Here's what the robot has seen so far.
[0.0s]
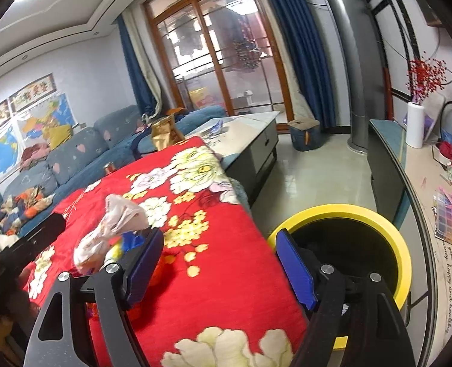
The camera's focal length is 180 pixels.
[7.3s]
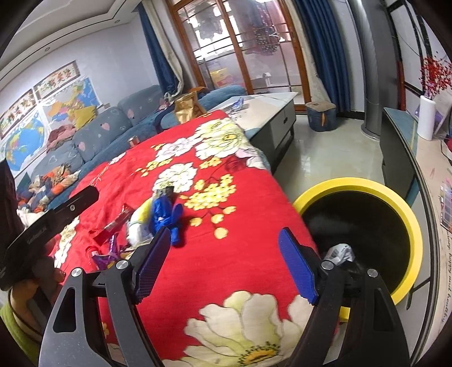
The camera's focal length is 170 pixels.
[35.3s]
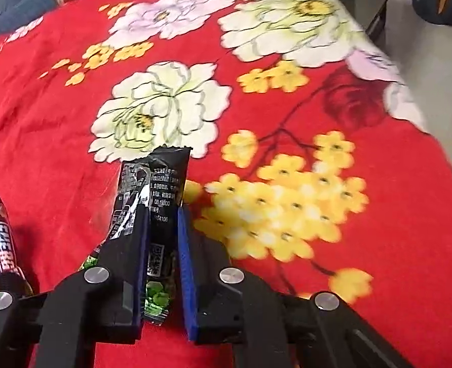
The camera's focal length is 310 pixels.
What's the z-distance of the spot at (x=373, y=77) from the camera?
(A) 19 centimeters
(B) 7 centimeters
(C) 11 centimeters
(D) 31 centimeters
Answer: A
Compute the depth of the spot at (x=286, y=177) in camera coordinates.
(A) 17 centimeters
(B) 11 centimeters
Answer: A
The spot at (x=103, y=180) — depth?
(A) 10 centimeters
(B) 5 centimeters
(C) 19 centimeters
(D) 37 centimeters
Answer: C
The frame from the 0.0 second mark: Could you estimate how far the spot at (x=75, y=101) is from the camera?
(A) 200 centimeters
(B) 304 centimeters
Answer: A
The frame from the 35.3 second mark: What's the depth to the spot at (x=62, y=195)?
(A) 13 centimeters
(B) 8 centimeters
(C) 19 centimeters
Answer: C
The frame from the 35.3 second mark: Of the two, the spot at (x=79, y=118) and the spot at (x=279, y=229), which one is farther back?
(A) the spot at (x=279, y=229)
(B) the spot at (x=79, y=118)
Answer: B
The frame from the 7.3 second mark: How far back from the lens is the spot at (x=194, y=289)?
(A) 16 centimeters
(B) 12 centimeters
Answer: A
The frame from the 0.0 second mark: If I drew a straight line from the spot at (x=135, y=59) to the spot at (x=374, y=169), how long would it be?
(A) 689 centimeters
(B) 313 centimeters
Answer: B
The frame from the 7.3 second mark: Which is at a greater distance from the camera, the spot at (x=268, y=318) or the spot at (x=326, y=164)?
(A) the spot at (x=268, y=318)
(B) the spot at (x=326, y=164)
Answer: B
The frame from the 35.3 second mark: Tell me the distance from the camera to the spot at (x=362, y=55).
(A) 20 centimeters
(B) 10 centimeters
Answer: A
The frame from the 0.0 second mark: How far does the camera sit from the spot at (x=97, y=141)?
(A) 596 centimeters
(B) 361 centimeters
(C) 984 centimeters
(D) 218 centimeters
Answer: D
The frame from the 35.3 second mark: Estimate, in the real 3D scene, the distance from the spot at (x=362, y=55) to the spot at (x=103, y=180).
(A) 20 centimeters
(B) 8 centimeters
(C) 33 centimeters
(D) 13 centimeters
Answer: A
